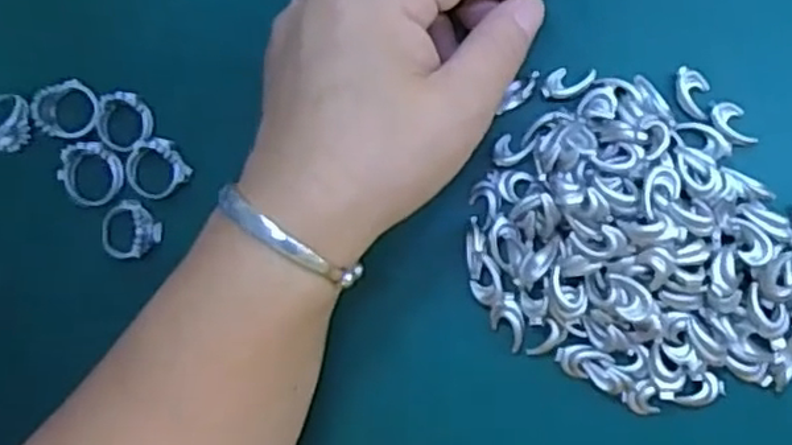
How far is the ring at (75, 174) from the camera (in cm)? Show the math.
Endpoints: (57, 174), (125, 174)
Physical size ≈ 2.5 cm
Apparent size = 125 - 57 = 68 px
Focal length ≈ 800 px
Depth = focal length * physical size / apparent size = 800 * 2.5 / 68 = 29.4 cm
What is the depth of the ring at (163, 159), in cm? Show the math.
Endpoints: (135, 143), (173, 194)
Physical size ≈ 2.4 cm
Apparent size = sqrt((173 - 135)^2 + (194 - 143)^2) = 64 px
Depth = focal length * physical size / apparent size = 800 * 2.4 / 64 = 30.0 cm
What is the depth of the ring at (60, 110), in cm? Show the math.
Endpoints: (31, 110), (99, 110)
Physical size ≈ 2.5 cm
Apparent size = 99 - 31 = 68 px
Depth = focal length * physical size / apparent size = 800 * 2.5 / 68 = 29.4 cm
